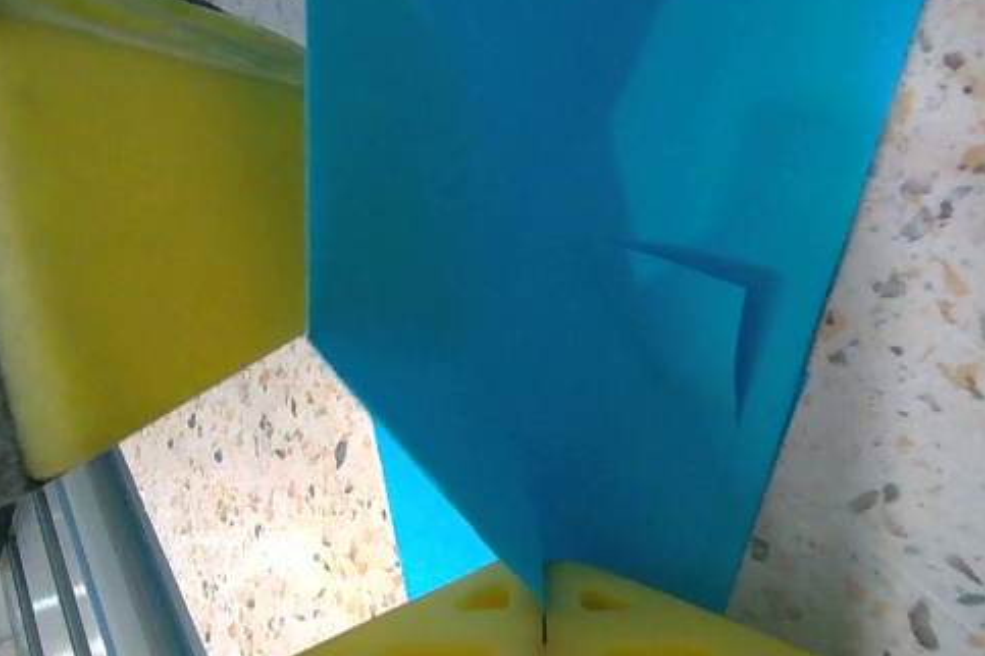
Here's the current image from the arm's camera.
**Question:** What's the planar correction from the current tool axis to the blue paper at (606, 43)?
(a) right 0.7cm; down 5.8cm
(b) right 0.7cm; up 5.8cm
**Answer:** b

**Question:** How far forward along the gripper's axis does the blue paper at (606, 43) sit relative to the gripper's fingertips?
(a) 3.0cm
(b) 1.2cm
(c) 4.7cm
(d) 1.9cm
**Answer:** a

